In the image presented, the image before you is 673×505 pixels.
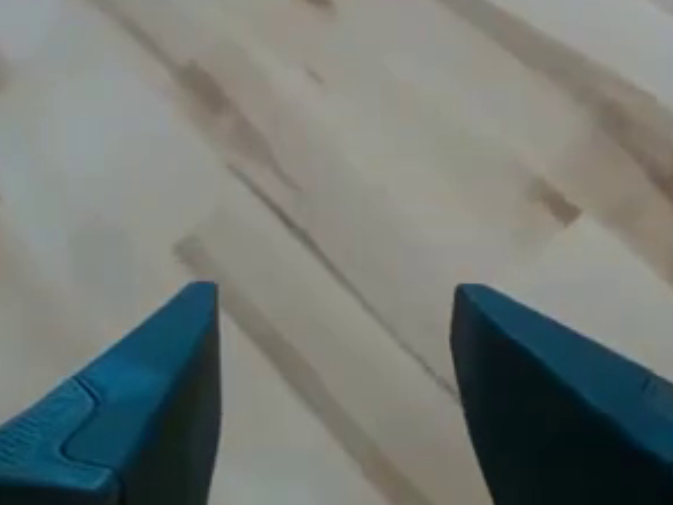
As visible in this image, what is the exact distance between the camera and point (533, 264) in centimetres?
30.0

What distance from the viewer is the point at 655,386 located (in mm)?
77

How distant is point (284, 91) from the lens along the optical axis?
13.15 inches

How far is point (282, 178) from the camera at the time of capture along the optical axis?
325mm

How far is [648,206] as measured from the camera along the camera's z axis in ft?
0.975

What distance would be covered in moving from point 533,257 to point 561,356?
0.729 ft

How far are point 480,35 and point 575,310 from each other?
0.123 m

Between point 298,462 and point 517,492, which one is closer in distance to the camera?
point 517,492

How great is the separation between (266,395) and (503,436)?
22.1 centimetres

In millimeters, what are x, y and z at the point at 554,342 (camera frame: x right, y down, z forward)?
(25, 10, 88)

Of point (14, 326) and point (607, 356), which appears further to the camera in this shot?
point (14, 326)

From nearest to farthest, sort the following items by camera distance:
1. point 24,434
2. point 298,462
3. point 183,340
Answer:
point 24,434
point 183,340
point 298,462

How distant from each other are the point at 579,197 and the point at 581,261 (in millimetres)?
26

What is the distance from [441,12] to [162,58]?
0.434 ft

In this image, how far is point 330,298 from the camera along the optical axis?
310 millimetres

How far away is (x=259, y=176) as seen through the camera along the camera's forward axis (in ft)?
1.072

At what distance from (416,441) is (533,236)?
0.302ft

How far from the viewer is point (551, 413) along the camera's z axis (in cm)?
8.0

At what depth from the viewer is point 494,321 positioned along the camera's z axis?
3.68 inches

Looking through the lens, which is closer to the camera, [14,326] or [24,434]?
[24,434]

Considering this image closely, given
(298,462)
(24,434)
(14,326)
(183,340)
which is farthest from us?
(14,326)

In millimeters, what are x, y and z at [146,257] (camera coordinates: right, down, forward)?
(-84, 2, 326)

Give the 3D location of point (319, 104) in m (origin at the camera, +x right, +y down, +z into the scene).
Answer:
(-0.008, -0.066, 0.329)
